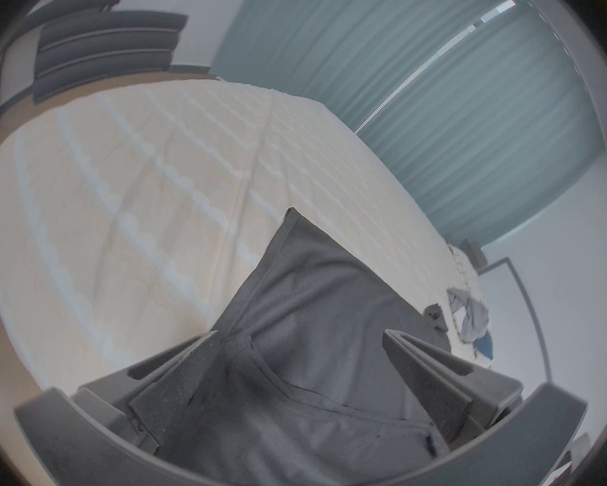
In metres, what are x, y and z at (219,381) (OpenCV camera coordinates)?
(-0.062, 0.104, 0.103)

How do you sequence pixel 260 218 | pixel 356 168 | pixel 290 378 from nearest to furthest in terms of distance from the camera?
pixel 290 378 < pixel 260 218 < pixel 356 168

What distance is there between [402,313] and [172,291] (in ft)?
1.175

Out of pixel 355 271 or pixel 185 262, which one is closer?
pixel 185 262

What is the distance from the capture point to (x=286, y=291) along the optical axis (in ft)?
0.591

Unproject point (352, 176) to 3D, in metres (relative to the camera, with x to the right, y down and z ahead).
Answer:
(0.145, -0.198, 0.506)

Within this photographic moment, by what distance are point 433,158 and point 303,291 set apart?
5.261ft

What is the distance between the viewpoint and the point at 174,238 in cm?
14.3

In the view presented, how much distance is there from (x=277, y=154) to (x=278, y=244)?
8.18 inches

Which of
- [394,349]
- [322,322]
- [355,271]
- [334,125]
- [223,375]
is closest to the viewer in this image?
[394,349]

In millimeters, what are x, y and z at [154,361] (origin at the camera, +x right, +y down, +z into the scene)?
(-61, 48, 50)

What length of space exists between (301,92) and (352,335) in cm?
169.2

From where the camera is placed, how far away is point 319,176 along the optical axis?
373 mm

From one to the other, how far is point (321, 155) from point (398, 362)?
1.583 ft

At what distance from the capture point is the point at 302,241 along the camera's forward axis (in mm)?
227

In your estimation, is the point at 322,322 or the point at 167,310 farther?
the point at 322,322

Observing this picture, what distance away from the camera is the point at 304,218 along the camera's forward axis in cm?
24.9

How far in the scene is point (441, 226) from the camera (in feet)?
4.810

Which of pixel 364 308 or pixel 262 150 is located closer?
pixel 364 308

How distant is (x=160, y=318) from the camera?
107 millimetres

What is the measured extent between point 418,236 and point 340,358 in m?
0.693

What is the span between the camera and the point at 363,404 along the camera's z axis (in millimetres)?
159

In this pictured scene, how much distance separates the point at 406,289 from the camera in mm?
367
